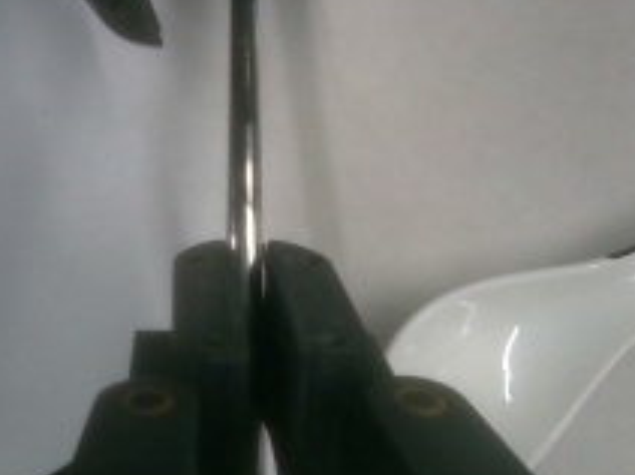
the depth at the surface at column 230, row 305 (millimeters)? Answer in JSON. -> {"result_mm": 81}
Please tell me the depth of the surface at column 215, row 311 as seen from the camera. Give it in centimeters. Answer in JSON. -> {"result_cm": 8.0}
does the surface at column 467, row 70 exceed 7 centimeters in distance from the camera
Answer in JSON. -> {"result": true}
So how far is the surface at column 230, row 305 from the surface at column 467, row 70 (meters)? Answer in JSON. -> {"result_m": 0.102}
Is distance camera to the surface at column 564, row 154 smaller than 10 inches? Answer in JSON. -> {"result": true}
